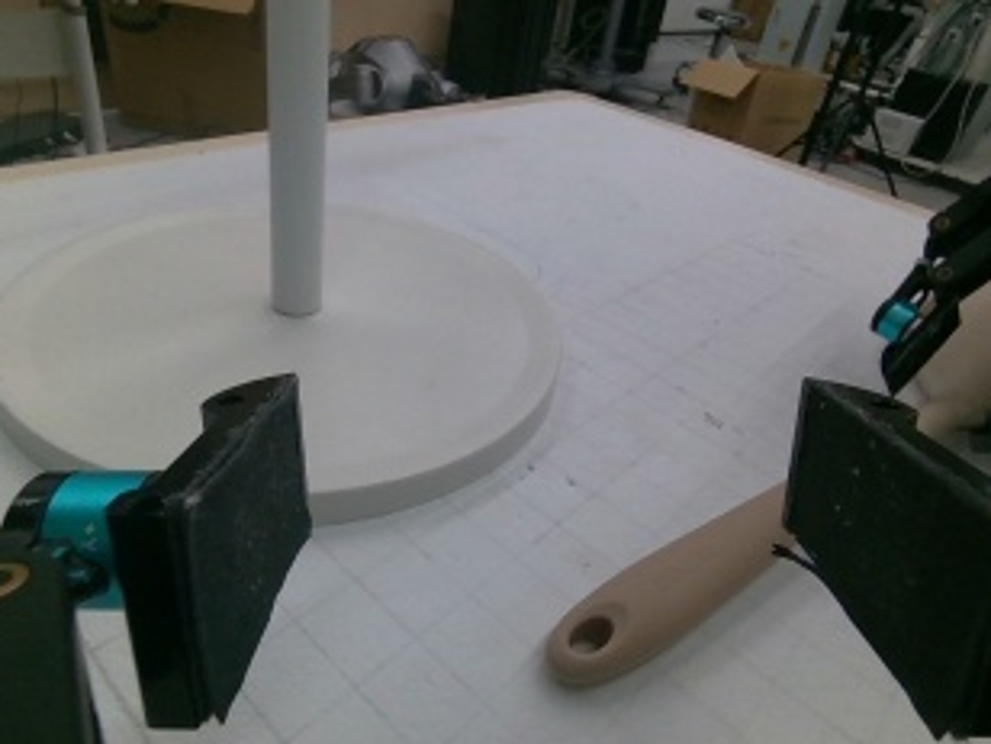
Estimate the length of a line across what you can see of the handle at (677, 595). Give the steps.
Actual size ≈ 2.0 cm
Endpoints: (651, 556), (696, 623)
Size in pixels = √((696 - 651)² + (623 - 556)²) = 81 px
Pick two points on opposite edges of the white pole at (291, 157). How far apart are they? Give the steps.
Actual size ≈ 1.7 cm
Endpoints: (271, 157), (323, 157)
Size in pixels = 323 - 271 = 52 px
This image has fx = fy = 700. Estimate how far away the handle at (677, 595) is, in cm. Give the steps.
Distance from the camera = focal length · actual size / size in pixels = 700 · 2.0 / 81 = 17.3 cm
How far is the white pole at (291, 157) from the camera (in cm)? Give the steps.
Distance from the camera = focal length · actual size / size in pixels = 700 · 1.7 / 52 = 22.9 cm
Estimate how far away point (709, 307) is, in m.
0.350
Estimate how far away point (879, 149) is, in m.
3.261
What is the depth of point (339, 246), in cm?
32.4
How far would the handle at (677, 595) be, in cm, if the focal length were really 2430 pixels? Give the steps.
Distance from the camera = focal length · actual size / size in pixels = 2430 · 2.0 / 81 = 60.0 cm
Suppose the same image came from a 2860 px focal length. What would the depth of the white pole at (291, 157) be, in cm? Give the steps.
Distance from the camera = focal length · actual size / size in pixels = 2860 · 1.7 / 52 = 93.5 cm
